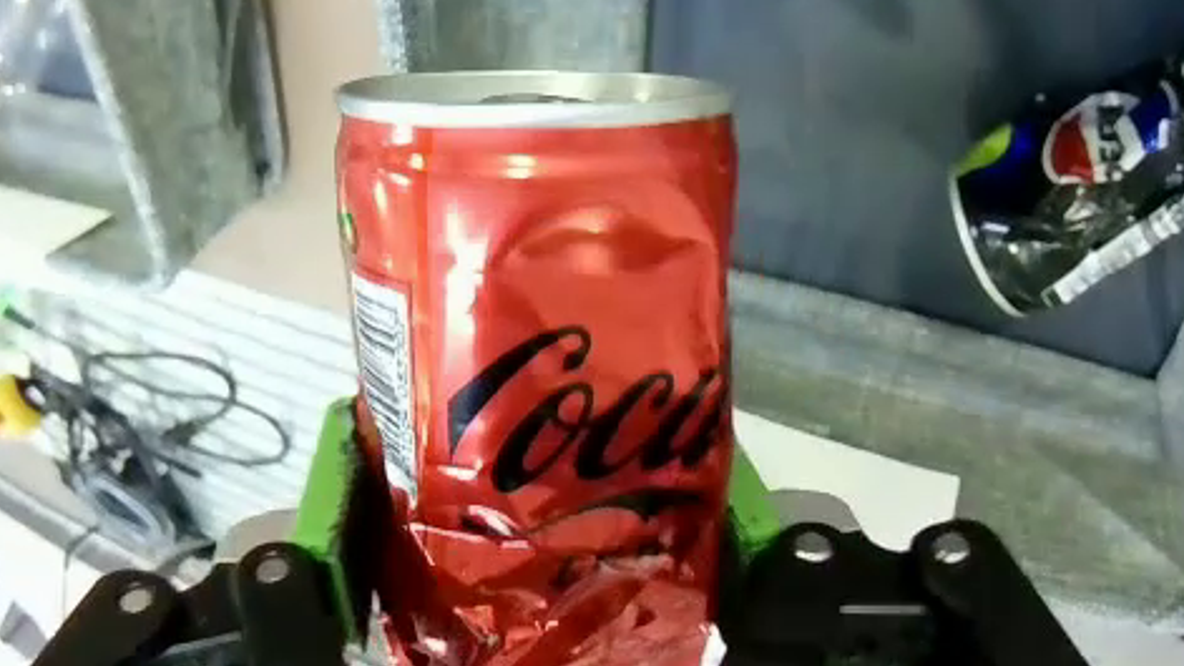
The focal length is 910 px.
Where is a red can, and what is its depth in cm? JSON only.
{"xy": [539, 214], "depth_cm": 9.5}
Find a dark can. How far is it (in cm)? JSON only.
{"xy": [1087, 182], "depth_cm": 19.9}
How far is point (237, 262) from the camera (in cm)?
42.4
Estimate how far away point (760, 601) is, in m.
0.095
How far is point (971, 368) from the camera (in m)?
0.288
